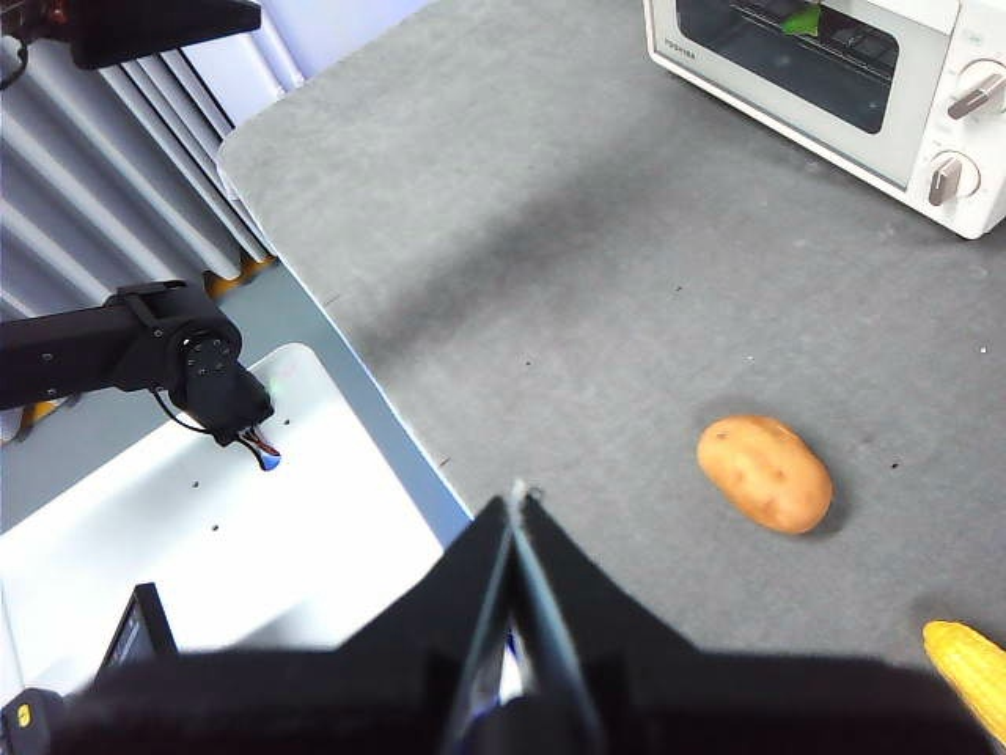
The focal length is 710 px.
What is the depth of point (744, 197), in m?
0.637
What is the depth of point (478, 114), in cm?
77.6
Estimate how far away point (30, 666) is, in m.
0.561
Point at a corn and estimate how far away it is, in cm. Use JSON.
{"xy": [969, 661], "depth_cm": 39.6}
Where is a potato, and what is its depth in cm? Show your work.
Pixel: (752, 456)
Edges: (734, 504), (799, 439)
Span in pixels = sqrt((799 - 734)**2 + (504 - 439)**2) = 92 px
Actual span ~ 6.0 cm
Depth = focal length * actual span / span in pixels = 710 * 6.0 / 92 = 46.3 cm
